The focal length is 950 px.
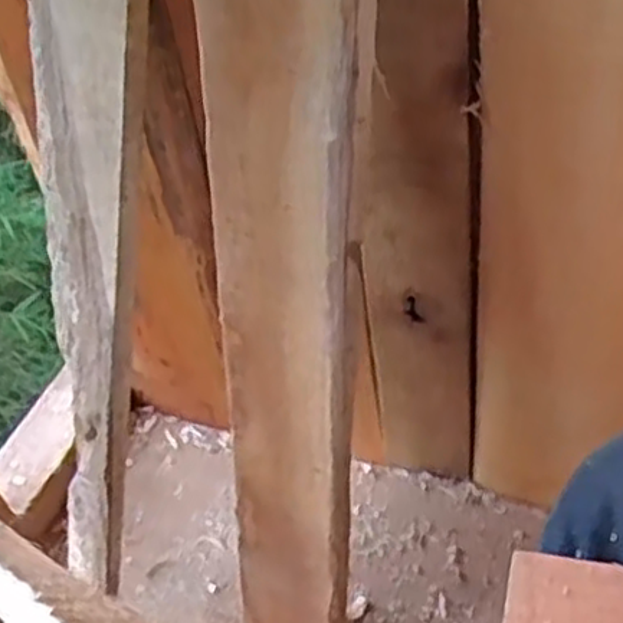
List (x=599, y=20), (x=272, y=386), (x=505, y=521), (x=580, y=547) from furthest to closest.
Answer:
(x=505, y=521) > (x=272, y=386) > (x=580, y=547) > (x=599, y=20)

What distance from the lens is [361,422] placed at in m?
0.639

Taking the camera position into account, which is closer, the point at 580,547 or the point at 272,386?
the point at 580,547

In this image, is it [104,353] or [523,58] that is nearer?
[523,58]

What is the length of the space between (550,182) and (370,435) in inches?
10.65

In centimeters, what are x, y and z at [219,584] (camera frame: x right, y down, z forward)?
(-5.8, 17.4, 62.6)

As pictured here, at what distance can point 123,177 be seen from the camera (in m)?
0.431

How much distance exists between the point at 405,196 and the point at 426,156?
3.2 cm

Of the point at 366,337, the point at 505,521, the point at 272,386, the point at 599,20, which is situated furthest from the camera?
the point at 505,521

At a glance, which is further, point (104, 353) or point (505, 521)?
point (505, 521)

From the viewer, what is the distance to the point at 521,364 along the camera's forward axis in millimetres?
529

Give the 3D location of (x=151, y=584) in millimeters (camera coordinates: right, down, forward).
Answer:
(-101, 174, 632)

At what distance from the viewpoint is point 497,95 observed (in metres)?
0.414

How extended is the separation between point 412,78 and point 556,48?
64 mm

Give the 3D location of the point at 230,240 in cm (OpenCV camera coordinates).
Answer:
(-3.4, -3.1, 41.5)

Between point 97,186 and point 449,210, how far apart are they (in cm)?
16.9

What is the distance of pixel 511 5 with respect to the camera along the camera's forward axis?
38.0 centimetres

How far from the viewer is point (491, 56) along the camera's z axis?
401 mm

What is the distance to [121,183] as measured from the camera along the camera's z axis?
43.3 cm

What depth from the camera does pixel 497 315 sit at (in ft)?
1.678

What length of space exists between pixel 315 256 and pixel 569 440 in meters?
0.242

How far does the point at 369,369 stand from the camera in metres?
0.594

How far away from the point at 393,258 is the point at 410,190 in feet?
0.174
